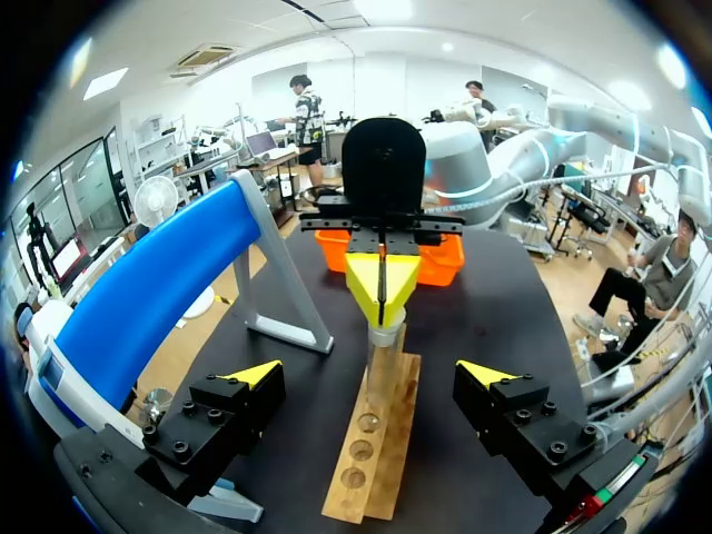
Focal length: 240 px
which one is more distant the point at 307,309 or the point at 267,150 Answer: point at 267,150
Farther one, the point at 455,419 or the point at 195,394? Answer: point at 455,419
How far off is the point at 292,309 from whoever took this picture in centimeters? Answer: 42.4
